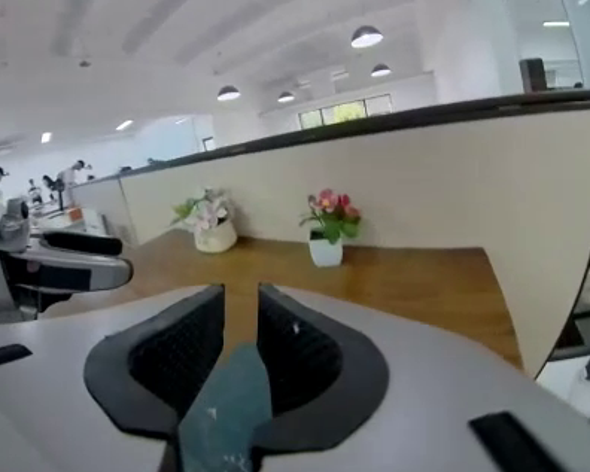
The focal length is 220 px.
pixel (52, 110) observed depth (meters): 1.98
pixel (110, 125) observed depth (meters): 3.01
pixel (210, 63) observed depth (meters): 3.92
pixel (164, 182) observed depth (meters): 0.80
